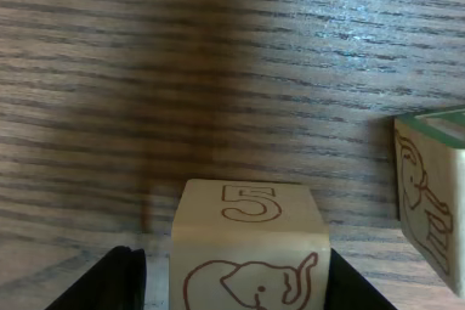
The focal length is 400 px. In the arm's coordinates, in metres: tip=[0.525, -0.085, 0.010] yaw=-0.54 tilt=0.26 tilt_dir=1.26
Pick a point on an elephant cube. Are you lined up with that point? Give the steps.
Elephant cube: at (251, 246)
Spot straight below the gripper: (210, 269)
Error right in the picture ~ 0.009 m
Error up in the picture ~ 0.016 m
Picture right, in the arm's axes = (cos(yaw), sin(yaw)) = (cos(-0.54), sin(-0.54)) = (0.858, -0.514)
Picture up, in the arm's axes = (-sin(yaw), cos(yaw)) = (0.514, 0.858)
Move = error right * picture right + error up * picture up = 0.009 * (0.858, -0.514) + 0.016 * (0.514, 0.858) = (0.016, 0.009) m
Goal = tip + move = (0.525, -0.085) + (0.016, 0.009) = (0.541, -0.076) m
Length of the move = sqrt(0.016**2 + 0.009**2) = 0.018 m
Lined up (within 0.02 m)? 0.018 < 0.02, so yes
